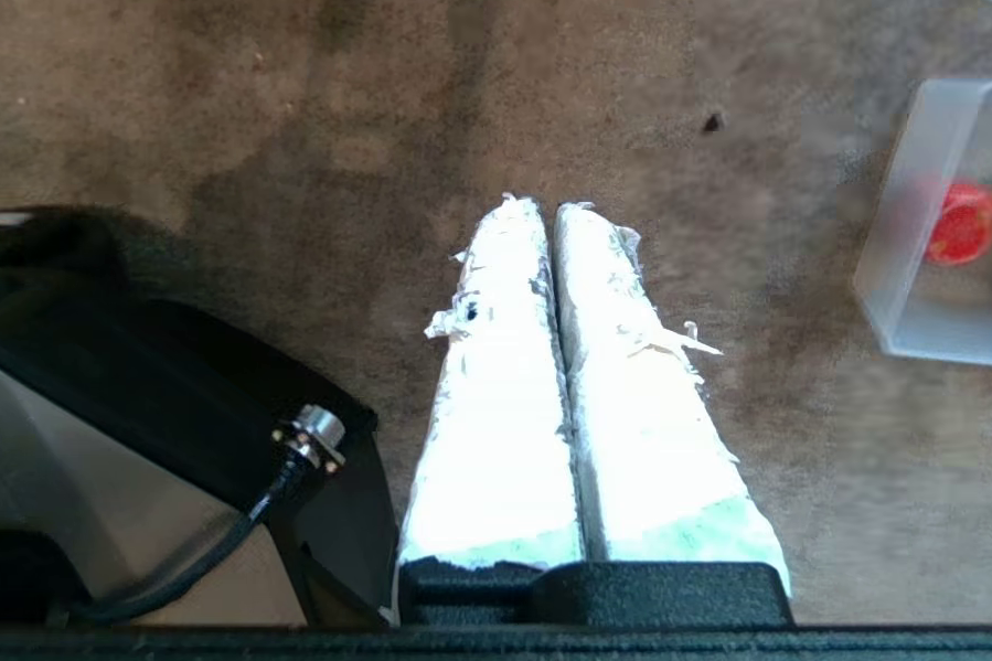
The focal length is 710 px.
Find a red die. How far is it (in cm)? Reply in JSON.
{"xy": [962, 223], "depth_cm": 44.3}
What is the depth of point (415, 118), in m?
0.48
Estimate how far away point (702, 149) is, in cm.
48.2
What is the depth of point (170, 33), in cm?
46.4
